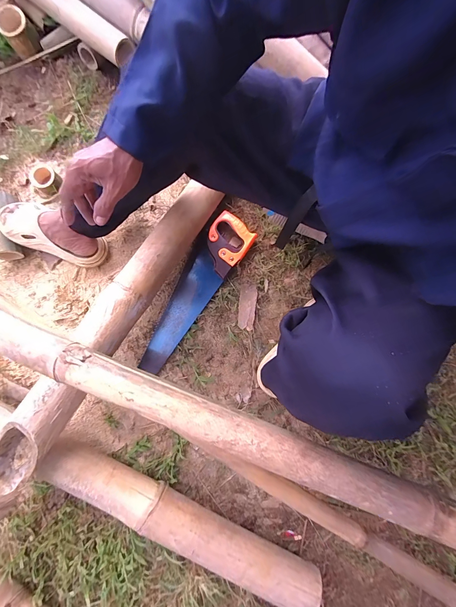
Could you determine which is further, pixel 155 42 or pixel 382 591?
pixel 382 591

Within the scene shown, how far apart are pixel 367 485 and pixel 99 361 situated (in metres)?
0.413

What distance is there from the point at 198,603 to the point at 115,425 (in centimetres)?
38.1

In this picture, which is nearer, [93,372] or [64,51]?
[93,372]

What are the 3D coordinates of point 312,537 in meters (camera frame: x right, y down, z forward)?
(0.188, 0.522, 0.620)

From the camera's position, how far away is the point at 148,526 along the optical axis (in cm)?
52.8

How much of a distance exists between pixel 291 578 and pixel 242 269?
634 millimetres

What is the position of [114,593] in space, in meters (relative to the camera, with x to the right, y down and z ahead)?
(-0.230, 0.589, 0.564)

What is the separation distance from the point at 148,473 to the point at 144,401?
325 mm

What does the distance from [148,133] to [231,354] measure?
1.596 feet

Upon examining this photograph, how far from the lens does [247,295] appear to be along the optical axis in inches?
27.57

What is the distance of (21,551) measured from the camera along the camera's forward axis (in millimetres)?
567

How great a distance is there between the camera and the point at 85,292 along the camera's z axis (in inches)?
27.61

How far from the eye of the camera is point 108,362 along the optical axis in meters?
0.420

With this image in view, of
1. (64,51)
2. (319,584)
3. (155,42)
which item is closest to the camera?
(155,42)

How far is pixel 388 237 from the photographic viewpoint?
10.51 inches

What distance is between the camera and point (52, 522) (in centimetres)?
58.4

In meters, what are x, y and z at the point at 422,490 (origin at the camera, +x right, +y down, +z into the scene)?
(0.271, 0.261, 0.389)

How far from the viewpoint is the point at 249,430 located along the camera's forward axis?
0.390m

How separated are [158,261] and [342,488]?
511 millimetres

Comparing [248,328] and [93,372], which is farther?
[248,328]

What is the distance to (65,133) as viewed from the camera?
77.0 cm

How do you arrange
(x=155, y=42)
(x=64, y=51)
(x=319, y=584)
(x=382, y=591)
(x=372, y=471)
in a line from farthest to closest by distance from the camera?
(x=64, y=51)
(x=382, y=591)
(x=319, y=584)
(x=372, y=471)
(x=155, y=42)
